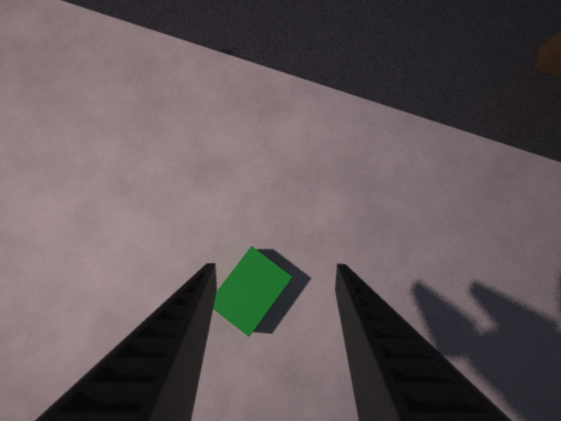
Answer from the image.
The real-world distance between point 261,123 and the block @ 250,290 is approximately 20 cm.
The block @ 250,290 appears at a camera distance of 38 cm.
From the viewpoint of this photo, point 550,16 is 138 cm away.
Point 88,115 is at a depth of 44 cm.
